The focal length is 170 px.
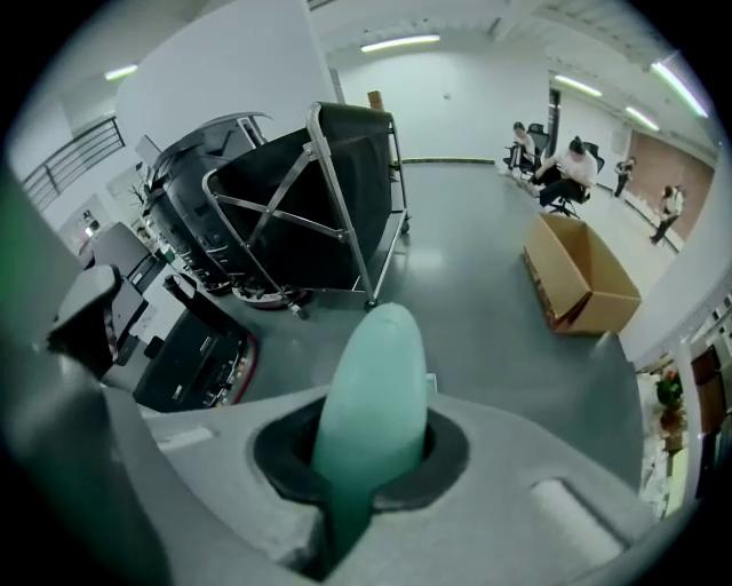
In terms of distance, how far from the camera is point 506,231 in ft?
3.553

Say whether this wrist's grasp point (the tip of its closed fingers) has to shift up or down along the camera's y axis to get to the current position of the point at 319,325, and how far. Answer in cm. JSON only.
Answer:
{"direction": "down", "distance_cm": 11.6}

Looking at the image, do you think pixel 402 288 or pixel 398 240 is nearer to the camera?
pixel 402 288

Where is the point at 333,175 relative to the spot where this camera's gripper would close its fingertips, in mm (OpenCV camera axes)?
(-68, -311, 224)

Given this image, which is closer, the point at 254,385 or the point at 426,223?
the point at 254,385

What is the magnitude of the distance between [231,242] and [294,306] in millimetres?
454

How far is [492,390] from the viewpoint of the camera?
1.697 ft

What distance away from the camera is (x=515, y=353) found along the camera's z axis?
575 millimetres

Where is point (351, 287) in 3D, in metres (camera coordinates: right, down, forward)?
(-0.067, -0.027, 0.724)

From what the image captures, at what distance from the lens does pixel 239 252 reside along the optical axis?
0.742 m

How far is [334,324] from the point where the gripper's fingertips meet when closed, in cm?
80.9

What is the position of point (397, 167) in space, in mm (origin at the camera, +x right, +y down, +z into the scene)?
(184, -785, 927)

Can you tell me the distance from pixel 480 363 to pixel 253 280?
1.240m

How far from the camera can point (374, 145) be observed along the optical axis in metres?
0.548

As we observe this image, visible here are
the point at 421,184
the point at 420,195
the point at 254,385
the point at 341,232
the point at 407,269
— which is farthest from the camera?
the point at 421,184

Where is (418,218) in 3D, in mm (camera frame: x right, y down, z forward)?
(437, -663, 1403)

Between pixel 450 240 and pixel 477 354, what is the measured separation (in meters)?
0.806

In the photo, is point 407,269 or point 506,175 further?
point 506,175

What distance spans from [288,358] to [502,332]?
3.366 ft

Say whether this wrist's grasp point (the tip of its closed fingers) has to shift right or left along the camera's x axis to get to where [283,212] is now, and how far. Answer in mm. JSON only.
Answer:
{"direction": "left", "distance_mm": 239}

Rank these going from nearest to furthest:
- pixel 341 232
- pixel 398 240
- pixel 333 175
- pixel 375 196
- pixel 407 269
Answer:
pixel 333 175, pixel 341 232, pixel 375 196, pixel 407 269, pixel 398 240

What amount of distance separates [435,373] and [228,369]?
0.951 metres

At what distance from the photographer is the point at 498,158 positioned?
90.84 inches

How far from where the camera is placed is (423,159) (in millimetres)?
2839

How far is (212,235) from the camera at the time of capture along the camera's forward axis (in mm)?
671

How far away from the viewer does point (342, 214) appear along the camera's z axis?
15.98 inches

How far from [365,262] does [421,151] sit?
350.9cm
